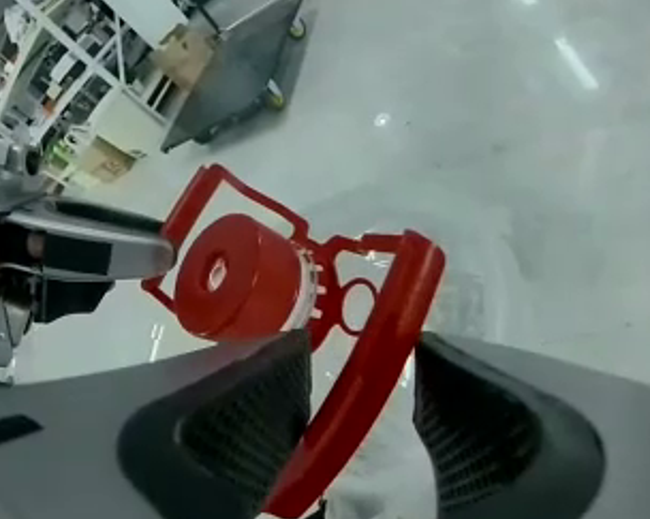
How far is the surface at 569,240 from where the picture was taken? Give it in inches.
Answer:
It's roughly 18.5 inches from the lens.
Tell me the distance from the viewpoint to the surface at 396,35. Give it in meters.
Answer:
Close to 0.955 meters.
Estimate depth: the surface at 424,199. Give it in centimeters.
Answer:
Roughly 67.2 centimeters from the viewpoint.
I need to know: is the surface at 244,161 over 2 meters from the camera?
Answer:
nope
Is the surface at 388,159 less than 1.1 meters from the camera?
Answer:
yep
